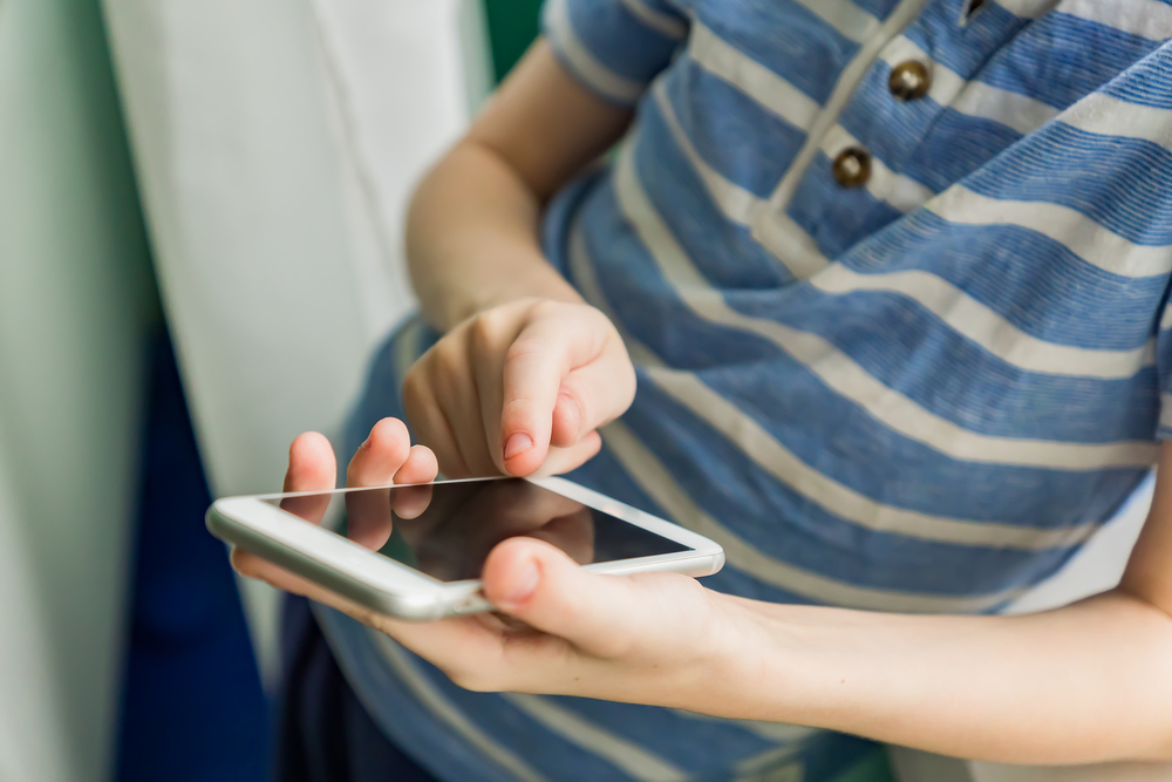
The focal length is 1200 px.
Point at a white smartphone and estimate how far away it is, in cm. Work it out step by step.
Pixel: (449, 538)
Edge pixels: (217, 535), (713, 542)
Size in pixels = √((713 - 217)² + (542 - 535)²) = 496 px
True size ≈ 13.6 cm
Depth = focal length × true size / size in pixels = 1200 × 13.6 / 496 = 32.9 cm
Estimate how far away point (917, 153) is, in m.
0.42
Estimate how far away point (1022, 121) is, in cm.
39.8
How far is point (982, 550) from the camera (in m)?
0.45
